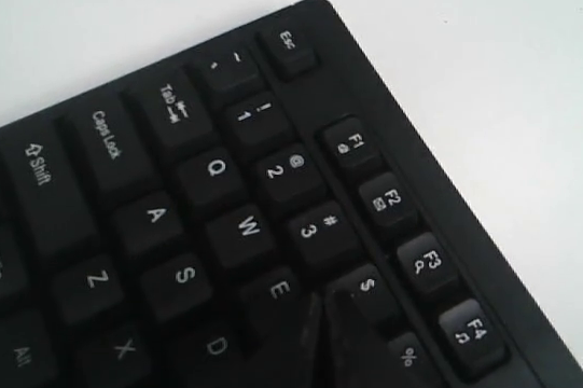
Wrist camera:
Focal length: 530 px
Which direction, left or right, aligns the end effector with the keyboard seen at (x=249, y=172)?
left

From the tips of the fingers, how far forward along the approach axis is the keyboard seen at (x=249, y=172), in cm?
3.9

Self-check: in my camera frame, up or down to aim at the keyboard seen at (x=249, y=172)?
up

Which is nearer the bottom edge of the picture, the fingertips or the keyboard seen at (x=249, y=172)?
the fingertips

